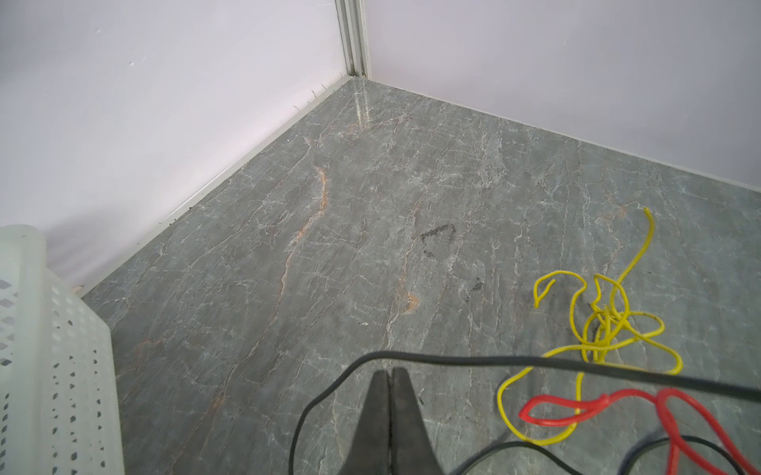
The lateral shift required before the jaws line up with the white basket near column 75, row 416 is 7.7 inches to the left.
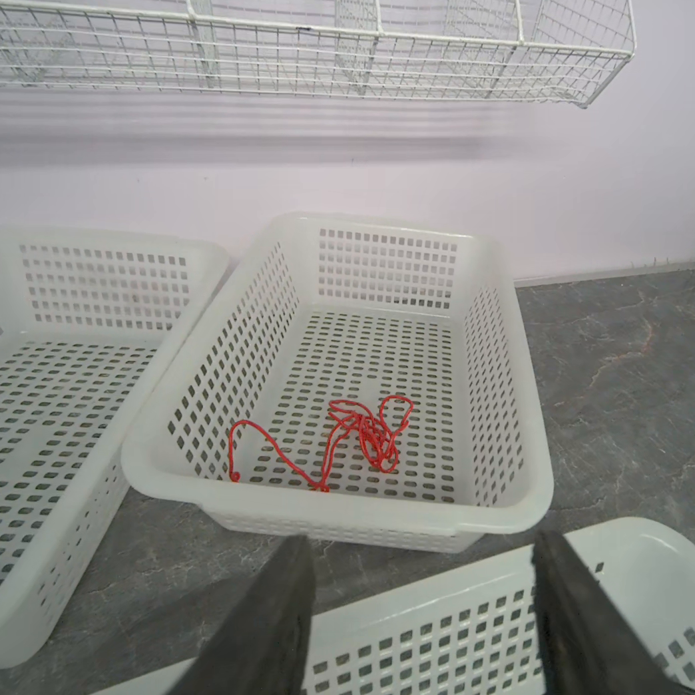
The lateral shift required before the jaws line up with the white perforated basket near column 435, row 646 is 0.5 inches to the right.
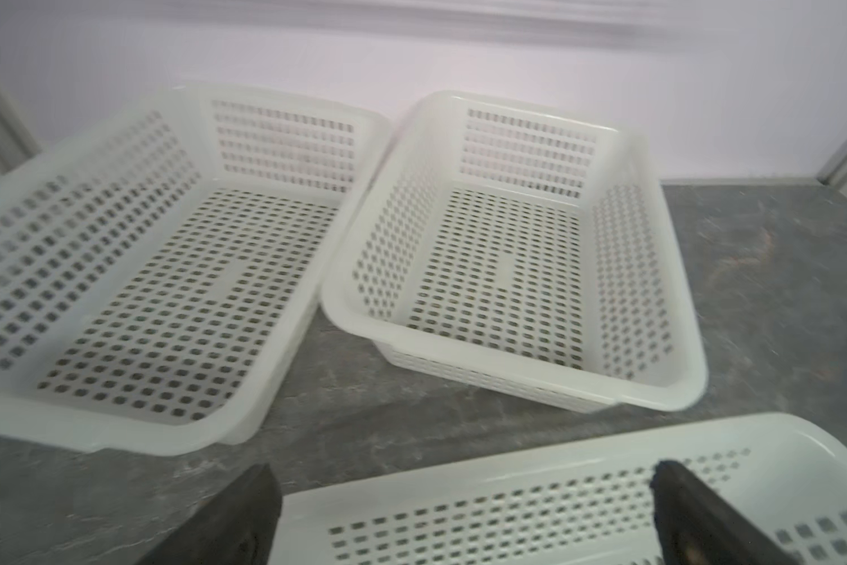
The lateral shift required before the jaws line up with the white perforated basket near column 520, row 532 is 1.5 inches to the right.
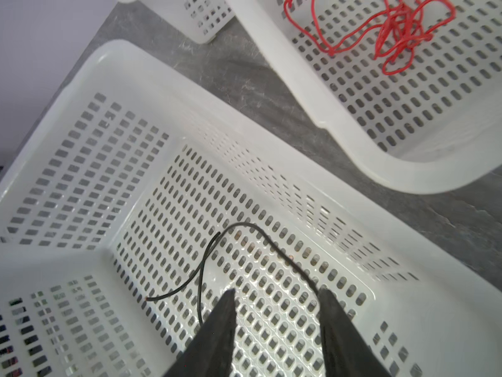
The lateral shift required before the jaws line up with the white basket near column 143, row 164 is 6.2 inches to the left.
